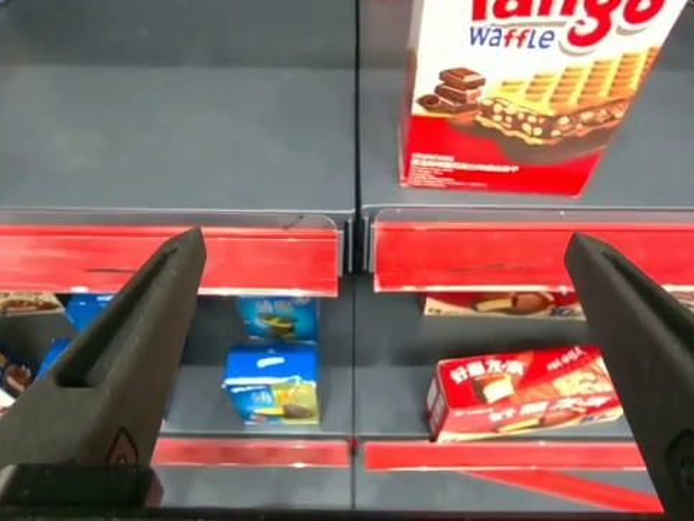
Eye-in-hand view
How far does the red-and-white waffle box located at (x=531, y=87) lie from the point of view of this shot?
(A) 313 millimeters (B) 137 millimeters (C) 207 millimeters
(C) 207 millimeters
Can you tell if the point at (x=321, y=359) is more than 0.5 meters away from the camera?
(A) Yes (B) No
(A) Yes
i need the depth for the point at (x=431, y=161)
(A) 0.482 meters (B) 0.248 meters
(B) 0.248 meters
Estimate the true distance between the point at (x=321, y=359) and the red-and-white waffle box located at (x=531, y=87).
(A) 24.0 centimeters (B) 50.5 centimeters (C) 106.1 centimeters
(B) 50.5 centimeters
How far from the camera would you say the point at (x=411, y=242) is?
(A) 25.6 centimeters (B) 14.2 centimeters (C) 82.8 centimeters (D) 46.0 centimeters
(A) 25.6 centimeters
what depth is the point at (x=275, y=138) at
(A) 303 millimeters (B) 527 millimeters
(A) 303 millimeters
